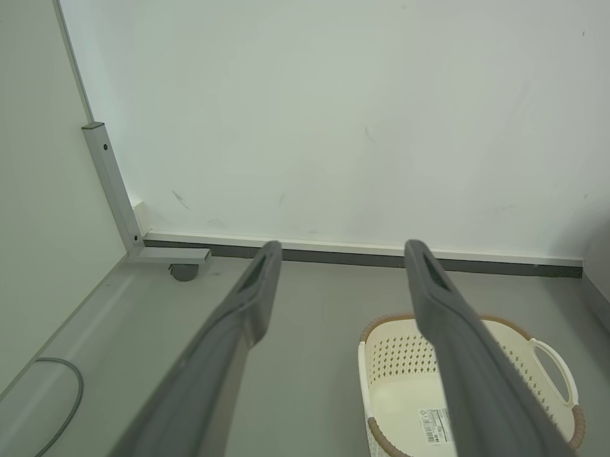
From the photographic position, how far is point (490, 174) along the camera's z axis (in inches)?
25.81

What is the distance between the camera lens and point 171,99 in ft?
2.087

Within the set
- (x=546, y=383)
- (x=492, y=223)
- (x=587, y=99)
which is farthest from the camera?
(x=492, y=223)

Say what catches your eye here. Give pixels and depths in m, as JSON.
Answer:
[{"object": "grey floor", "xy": [289, 356], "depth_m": 0.598}, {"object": "barcode label", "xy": [435, 425], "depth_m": 0.486}]

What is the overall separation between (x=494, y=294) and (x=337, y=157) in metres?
0.512

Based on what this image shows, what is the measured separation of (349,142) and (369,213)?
183 mm

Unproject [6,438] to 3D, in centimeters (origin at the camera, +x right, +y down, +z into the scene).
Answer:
(-44.8, 31.6, 48.2)

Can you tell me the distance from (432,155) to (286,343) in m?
0.496

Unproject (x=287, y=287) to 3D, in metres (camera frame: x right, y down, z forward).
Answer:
(-0.040, 0.141, 0.745)

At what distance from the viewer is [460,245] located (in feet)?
2.516

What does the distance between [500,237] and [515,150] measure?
9.07 inches

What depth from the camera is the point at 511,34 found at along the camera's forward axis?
0.509 m

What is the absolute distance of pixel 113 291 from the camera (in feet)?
2.360

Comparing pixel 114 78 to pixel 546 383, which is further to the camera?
pixel 114 78

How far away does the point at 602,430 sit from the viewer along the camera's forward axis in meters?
0.454

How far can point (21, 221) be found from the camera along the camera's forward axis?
47.4cm

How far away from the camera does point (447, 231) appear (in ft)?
2.456

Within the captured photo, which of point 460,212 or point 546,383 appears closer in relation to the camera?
point 546,383
